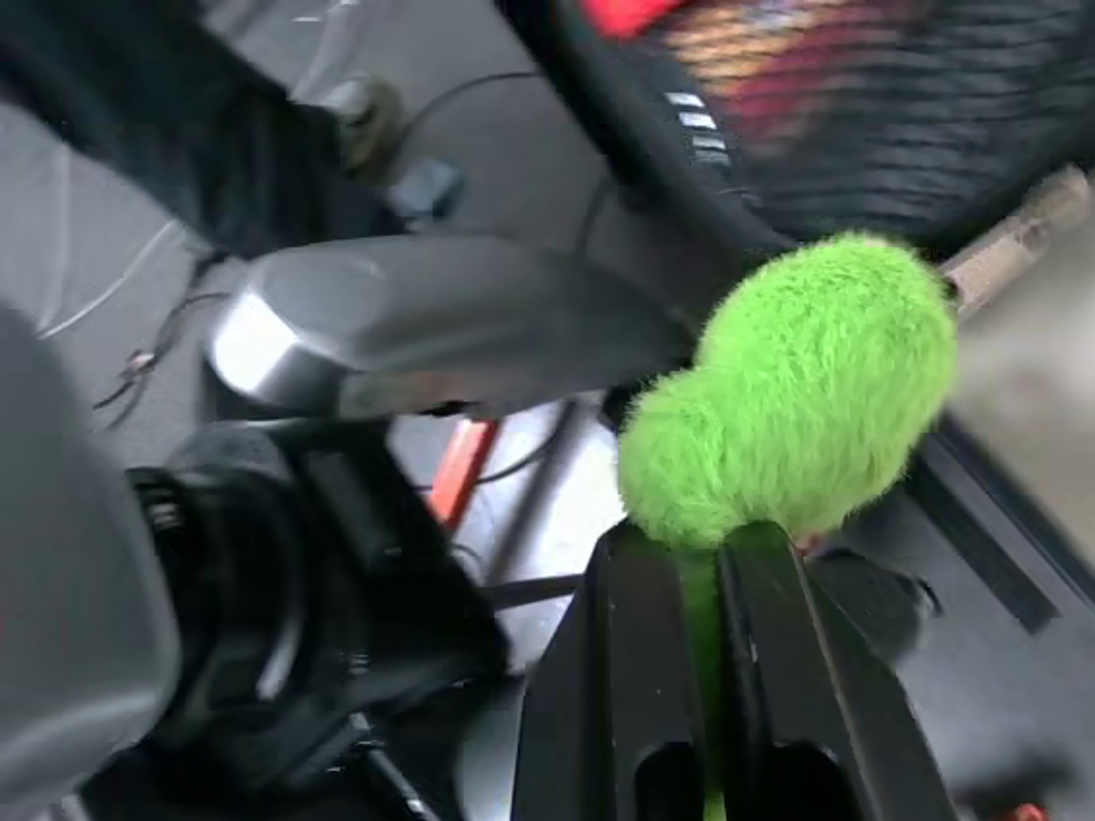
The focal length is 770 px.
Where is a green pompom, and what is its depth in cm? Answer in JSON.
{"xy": [808, 396], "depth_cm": 9.3}
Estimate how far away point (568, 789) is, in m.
0.062
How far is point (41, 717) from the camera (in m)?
0.098
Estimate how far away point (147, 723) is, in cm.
11.5
